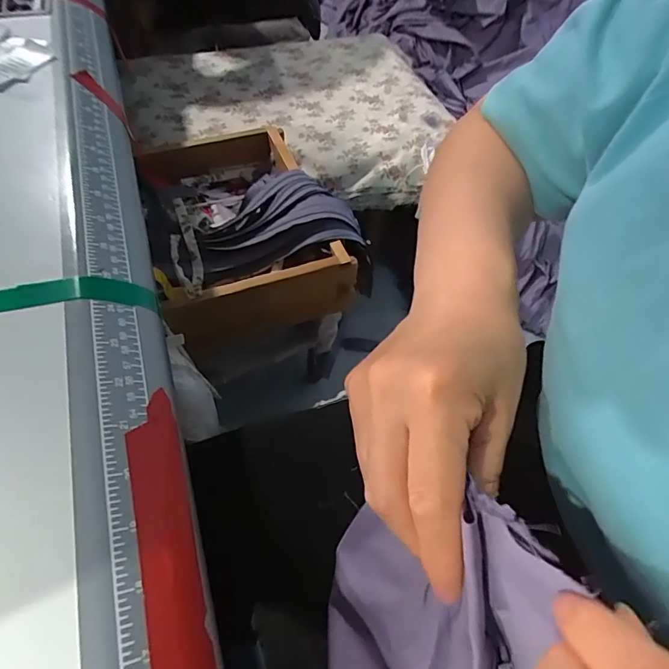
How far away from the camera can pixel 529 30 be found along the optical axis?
174.7cm

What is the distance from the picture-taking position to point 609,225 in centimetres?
20.1

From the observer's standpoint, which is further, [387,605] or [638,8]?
[387,605]

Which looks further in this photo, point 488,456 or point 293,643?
point 293,643

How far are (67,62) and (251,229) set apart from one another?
0.276 m

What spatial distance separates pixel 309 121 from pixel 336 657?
0.896 metres

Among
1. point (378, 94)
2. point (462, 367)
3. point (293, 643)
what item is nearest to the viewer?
point (462, 367)

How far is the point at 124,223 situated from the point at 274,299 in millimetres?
318

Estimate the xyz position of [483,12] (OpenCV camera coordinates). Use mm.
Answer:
(533, -1154, 1679)

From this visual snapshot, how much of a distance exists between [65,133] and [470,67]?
1.772 m

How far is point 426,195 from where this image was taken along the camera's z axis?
31.9cm

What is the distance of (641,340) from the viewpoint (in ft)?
0.582

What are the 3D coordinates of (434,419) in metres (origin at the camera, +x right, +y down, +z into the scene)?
(0.035, 0.030, 0.163)

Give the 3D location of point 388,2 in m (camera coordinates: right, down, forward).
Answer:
(0.207, -1.275, 1.801)

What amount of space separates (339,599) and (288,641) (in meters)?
0.152

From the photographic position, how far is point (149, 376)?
26.4cm

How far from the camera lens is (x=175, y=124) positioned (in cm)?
89.0

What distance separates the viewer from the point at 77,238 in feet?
0.996

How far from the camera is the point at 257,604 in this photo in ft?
1.349

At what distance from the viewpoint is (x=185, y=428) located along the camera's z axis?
1.481 feet

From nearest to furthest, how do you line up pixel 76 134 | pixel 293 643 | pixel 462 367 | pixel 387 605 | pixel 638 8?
pixel 462 367, pixel 638 8, pixel 387 605, pixel 76 134, pixel 293 643

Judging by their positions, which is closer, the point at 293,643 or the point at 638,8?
the point at 638,8

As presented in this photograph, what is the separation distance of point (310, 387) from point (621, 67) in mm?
960
